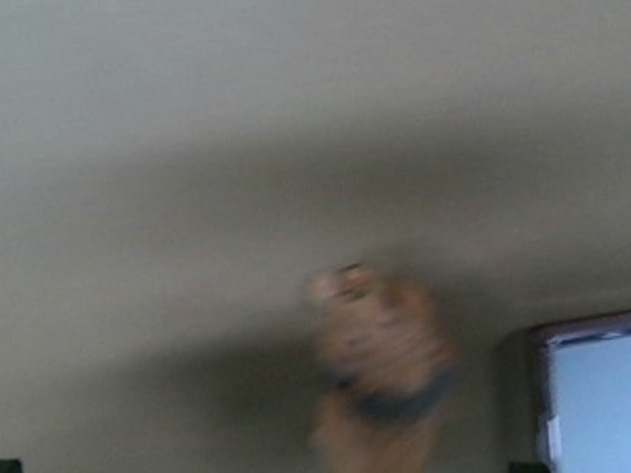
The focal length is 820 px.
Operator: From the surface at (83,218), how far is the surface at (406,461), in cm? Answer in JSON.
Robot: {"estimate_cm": 11.7}
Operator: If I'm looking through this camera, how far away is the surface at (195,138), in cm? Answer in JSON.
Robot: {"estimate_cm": 24.3}
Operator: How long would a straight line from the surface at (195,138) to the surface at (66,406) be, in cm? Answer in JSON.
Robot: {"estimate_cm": 9.3}
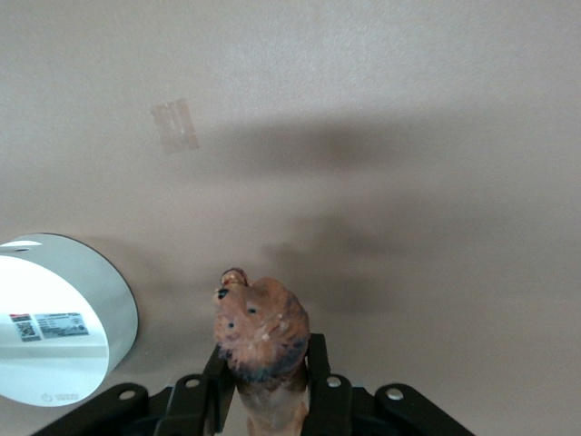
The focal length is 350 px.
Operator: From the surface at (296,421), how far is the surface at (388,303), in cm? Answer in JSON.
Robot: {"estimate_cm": 10.7}
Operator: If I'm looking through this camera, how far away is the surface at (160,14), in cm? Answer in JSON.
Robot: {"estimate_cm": 18.9}
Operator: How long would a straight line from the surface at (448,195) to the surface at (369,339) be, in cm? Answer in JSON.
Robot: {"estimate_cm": 11.0}
